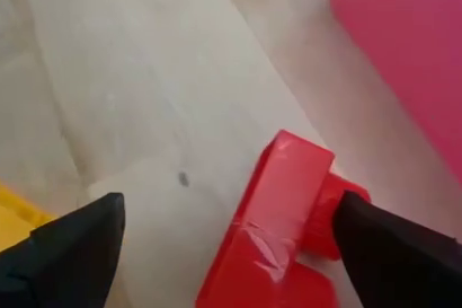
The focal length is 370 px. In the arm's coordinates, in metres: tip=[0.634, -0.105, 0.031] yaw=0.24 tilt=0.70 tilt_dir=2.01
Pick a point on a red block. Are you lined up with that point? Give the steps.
Red block: at (281, 238)
Going straight down, the gripper lands at: (233, 205)
Gap right in the picture: about 0.013 m
Gap up in the picture: about -0.009 m
Picture right, in the arm's axes = (cos(yaw), sin(yaw)) = (cos(0.24), sin(0.24)) = (0.971, 0.238)
Picture up, in the arm's axes = (-sin(yaw), cos(yaw)) = (-0.238, 0.971)
Move = gap right * picture right + gap up * picture up = 0.013 * (0.971, 0.238) + (-0.009) * (-0.238, 0.971) = (0.015, -0.006) m
Target = tip + move = (0.634, -0.105) + (0.015, -0.006) = (0.649, -0.111) m
Length of the move = sqrt(0.015^2 + (-0.006)^2) = 0.016 m
Lined up (within 0.02 m)? 0.016 < 0.02, so yes
